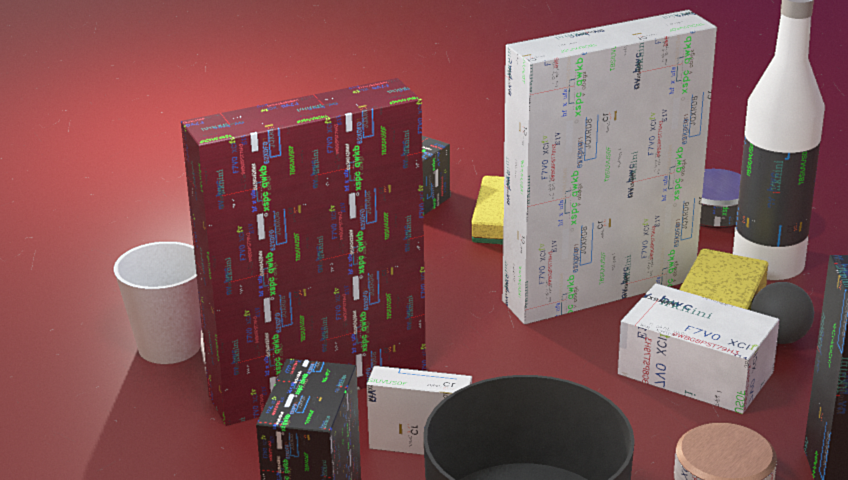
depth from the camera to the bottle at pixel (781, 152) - 5ft
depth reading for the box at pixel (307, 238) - 4ft
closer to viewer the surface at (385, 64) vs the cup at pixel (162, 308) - the cup at pixel (162, 308)
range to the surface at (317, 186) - 4ft
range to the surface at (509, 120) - 5ft
